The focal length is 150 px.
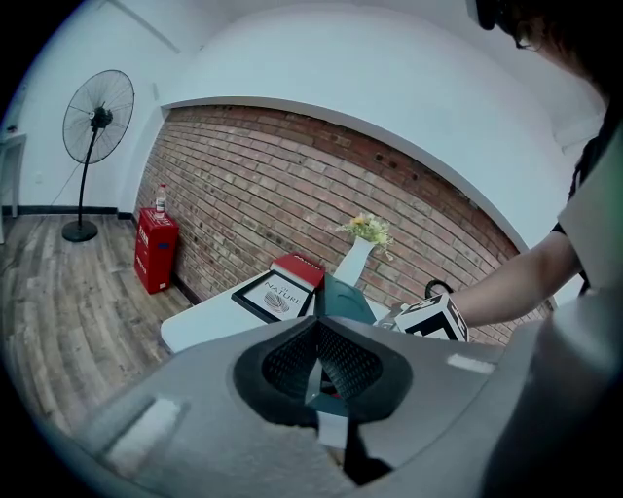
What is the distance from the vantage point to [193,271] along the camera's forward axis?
2.926 feet

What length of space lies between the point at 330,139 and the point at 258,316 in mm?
798

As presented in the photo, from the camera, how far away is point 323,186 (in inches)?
26.39

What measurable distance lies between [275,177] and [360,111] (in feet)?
1.656

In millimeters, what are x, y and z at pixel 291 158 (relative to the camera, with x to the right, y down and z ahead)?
(-112, -450, 689)

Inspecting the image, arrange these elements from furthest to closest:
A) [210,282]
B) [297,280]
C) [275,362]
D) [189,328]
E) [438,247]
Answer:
[210,282], [438,247], [297,280], [189,328], [275,362]

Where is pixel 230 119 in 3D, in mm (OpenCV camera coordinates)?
(-574, -872, 746)

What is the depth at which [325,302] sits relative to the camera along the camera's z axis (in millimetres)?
315

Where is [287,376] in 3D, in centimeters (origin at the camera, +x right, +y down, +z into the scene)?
(-1.4, 7.2, 6.3)

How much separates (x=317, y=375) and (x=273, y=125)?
1.048 metres

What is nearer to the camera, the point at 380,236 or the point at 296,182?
the point at 380,236

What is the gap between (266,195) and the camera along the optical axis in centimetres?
72.8

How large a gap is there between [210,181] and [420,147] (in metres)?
1.148

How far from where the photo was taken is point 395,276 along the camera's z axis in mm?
635

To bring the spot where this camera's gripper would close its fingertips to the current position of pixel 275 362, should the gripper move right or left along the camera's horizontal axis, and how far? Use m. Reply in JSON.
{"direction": "left", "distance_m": 0.025}

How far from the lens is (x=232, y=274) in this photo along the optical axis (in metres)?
0.809

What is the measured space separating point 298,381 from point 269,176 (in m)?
0.818

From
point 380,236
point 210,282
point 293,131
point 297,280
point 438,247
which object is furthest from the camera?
point 210,282

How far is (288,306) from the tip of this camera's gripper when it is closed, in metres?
0.250

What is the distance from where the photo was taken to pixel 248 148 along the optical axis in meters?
0.731

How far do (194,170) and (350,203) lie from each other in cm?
111.1

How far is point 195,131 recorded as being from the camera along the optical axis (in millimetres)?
818

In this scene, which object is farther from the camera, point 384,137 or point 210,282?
point 210,282

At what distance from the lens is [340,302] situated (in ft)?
1.149

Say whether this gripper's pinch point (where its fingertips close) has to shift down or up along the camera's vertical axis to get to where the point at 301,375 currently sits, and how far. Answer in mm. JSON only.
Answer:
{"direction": "down", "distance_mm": 30}

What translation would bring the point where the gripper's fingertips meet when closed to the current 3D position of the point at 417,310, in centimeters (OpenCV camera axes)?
(11.2, 2.3, 3.1)

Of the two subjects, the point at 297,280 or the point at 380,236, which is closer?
the point at 297,280
